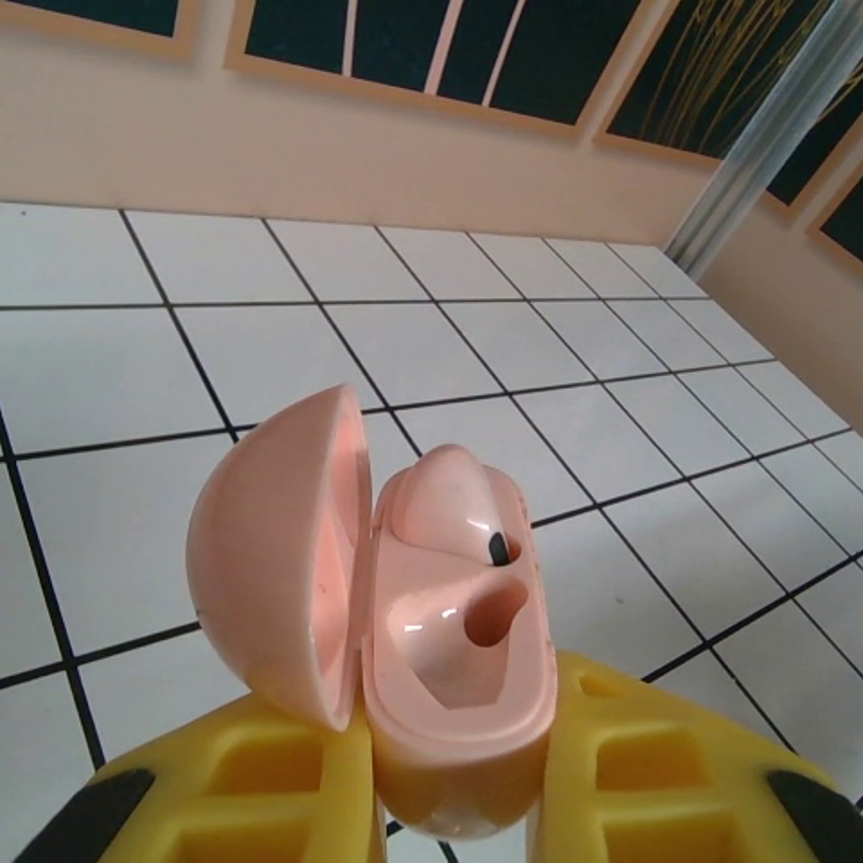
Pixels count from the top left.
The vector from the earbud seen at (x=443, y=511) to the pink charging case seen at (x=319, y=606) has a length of 1.0 inches.
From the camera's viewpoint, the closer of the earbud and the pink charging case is the pink charging case.
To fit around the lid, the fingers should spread 0.8 inches.
